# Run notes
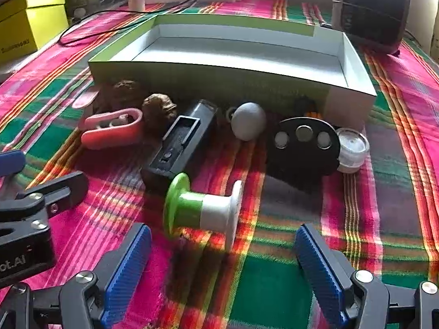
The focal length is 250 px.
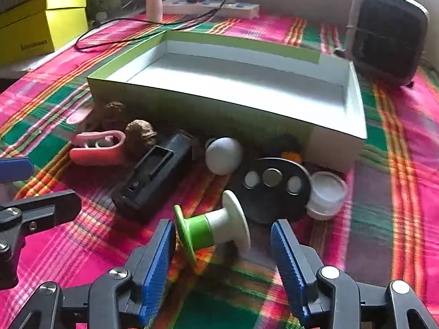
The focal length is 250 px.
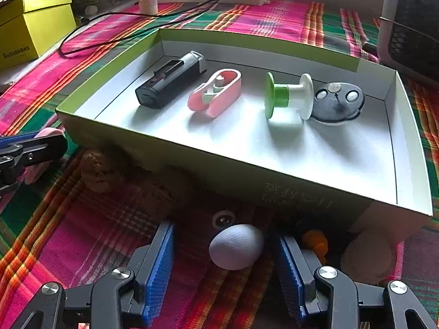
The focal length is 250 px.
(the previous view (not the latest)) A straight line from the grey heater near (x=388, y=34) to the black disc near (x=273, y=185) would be two hundred ninety-one millimetres long.
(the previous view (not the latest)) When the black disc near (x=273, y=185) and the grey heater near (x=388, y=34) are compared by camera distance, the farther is the grey heater.
